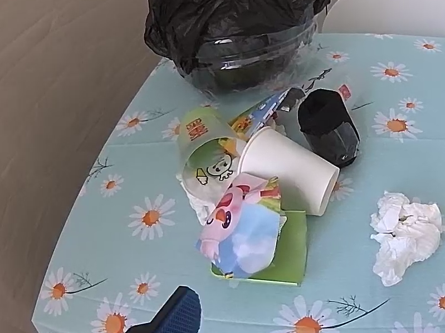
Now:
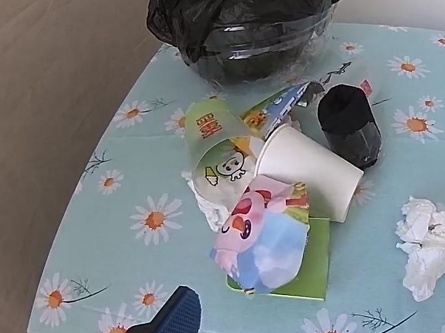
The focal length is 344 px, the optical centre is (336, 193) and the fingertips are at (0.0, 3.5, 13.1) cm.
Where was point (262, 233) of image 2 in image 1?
[240, 222]
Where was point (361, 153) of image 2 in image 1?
[338, 152]
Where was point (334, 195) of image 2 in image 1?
[310, 190]
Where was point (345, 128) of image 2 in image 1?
[321, 128]
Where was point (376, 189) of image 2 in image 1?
[354, 185]
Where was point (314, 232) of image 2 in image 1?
[291, 224]
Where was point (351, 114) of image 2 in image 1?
[327, 115]
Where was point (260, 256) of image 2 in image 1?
[238, 243]
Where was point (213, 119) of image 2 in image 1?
[200, 123]
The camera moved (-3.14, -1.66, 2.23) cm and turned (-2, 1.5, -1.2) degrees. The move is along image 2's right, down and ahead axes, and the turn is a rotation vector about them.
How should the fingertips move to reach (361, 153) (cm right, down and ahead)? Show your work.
Same point in image 1: (338, 152)
Lens distortion: small
With the camera's turn undone = (338, 152) rotated by (2, -1.5, 1.2) degrees = (330, 140)
Parallax in x = 330 - 361 = -31 px
Pixels from centre = 330 - 336 = -6 px
Depth = (focal length × move right - pixels from centre × move ahead) / parallax = (344 × (-3.14) - (-6) × 2.23) / (-31) = (-1080.16 - (-13.38)) / (-31) = -1066.78 / (-31) = 34.4 cm
Right of the camera = (x - centre x) × depth / focal length = (361 - 336) × 34.4 / 344 = 2.5 cm
Down from the camera = (y - centre y) × depth / focal length = (153 - 193) × 34.4 / 344 = -4.0 cm
Offset = (right, down, depth) - fingertips = (2.5, -4.0, 34.4) - (0.0, 3.5, 13.1) = (2.5, -7.5, 21.3) cm
Is that point where the fingertips would close? no
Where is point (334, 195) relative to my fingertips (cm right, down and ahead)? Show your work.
Same point in image 1: (310, 190)
Lens distortion: small
With the camera's turn undone = (310, 190) rotated by (2, -1.5, 1.2) degrees = (301, 177)
Parallax in x = 301 - 334 = -33 px
Pixels from centre = 301 - 336 = -35 px
Depth = (focal length × move right - pixels from centre × move ahead) / parallax = (344 × (-3.14) - (-35) × 2.23) / (-33) = (-1080.16 - (-78.05)) / (-33) = -1002.11 / (-33) = 30.4 cm
Right of the camera = (x - centre x) × depth / focal length = (334 - 336) × 30.4 / 344 = -0.2 cm
Down from the camera = (y - centre y) × depth / focal length = (195 - 193) × 30.4 / 344 = 0.2 cm
Offset = (right, down, depth) - fingertips = (-0.2, 0.2, 30.4) - (0.0, 3.5, 13.1) = (-0.2, -3.3, 17.3) cm
Is that point where the fingertips would close? no
